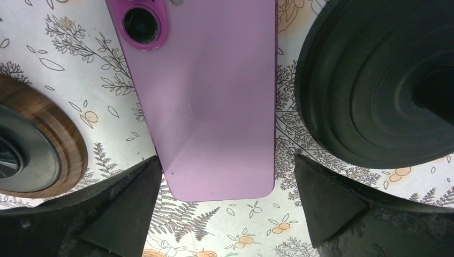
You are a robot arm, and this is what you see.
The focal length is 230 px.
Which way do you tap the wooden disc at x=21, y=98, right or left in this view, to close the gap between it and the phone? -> Right.
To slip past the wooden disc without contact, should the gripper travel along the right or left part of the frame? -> Right.
